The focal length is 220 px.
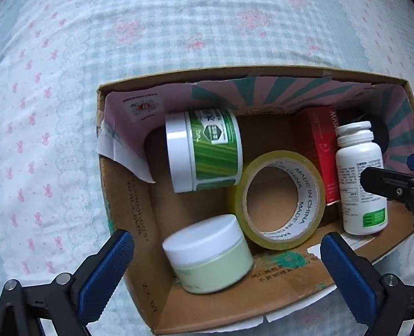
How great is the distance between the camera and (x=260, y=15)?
256mm

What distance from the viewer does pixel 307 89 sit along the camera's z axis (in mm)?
179

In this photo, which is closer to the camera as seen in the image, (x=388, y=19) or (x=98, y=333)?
(x=98, y=333)

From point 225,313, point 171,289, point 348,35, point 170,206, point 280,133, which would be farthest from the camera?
point 348,35

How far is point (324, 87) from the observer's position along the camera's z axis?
0.575 feet

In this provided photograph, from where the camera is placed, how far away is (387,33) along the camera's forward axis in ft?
0.944

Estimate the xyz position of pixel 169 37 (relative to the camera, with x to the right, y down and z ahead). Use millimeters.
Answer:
(-50, -162, 240)

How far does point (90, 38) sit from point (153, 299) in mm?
307

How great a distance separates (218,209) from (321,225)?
12.5 centimetres

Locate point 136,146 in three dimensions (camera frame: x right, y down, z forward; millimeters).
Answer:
(-62, -19, 188)

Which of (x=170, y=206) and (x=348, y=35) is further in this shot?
(x=348, y=35)

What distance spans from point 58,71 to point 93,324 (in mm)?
322

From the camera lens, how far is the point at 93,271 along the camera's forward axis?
77 mm

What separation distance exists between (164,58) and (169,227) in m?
0.191

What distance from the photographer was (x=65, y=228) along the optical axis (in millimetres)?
209

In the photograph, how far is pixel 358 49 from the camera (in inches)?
10.65

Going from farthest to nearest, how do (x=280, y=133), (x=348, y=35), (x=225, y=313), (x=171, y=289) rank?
(x=348, y=35) > (x=280, y=133) > (x=171, y=289) > (x=225, y=313)

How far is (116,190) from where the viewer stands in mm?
136

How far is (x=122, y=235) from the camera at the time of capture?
10.4 centimetres

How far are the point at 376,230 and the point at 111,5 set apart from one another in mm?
433

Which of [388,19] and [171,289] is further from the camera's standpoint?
[388,19]

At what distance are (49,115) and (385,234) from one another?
1.315 ft

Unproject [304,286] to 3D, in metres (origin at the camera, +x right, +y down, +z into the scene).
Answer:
(0.072, 0.091, 0.140)
